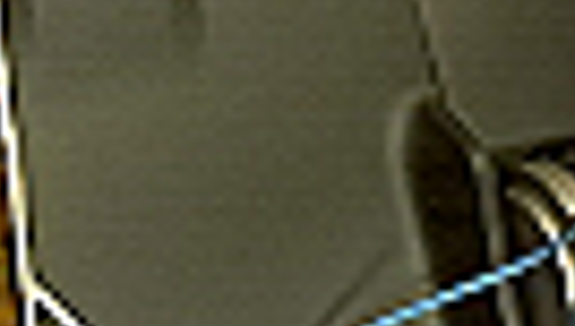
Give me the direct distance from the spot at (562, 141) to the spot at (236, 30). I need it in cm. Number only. 21.5
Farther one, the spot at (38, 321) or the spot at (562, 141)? spot at (562, 141)
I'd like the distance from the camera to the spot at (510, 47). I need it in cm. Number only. 49.8
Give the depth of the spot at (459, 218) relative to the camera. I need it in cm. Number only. 42.4
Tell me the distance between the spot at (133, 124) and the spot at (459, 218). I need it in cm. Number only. 18.1
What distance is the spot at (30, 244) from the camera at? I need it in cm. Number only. 41.7
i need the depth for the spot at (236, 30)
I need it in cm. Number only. 44.6
